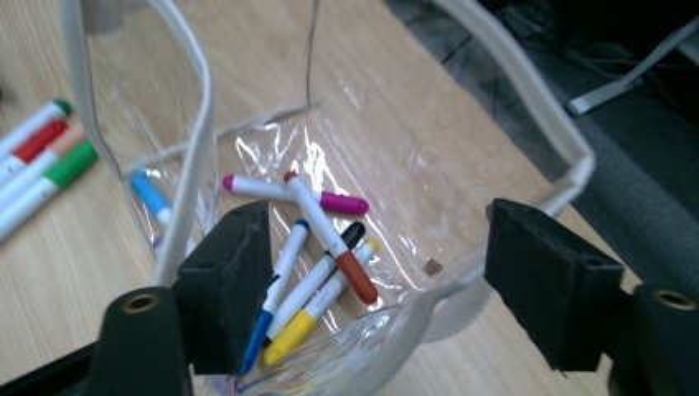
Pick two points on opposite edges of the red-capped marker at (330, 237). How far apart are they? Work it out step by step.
True size ≈ 14.3 cm
Edges: (287, 172), (374, 303)
Size in pixels = √((374 - 287)² + (303 - 172)²) = 157 px
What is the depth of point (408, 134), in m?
0.408
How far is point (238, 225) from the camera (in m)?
0.082
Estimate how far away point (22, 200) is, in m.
0.279
